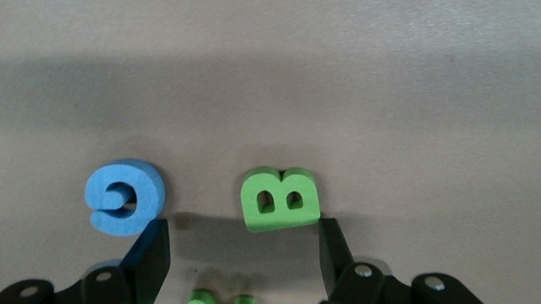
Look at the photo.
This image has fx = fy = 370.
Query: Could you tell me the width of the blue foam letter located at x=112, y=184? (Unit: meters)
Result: Around 0.033 m, I'd say.
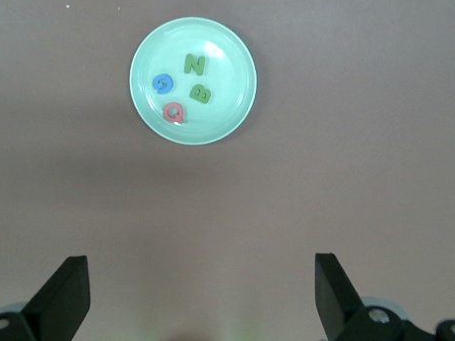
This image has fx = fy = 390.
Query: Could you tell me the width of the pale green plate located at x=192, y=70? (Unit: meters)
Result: Around 0.198 m, I'd say.
